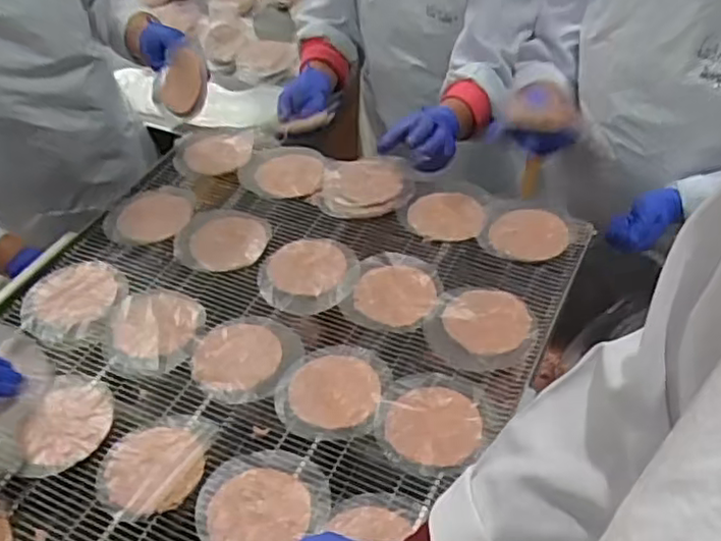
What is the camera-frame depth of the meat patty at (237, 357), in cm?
73.0
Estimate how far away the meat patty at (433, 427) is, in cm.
66.9
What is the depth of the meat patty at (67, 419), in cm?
68.5
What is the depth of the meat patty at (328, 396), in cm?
70.0
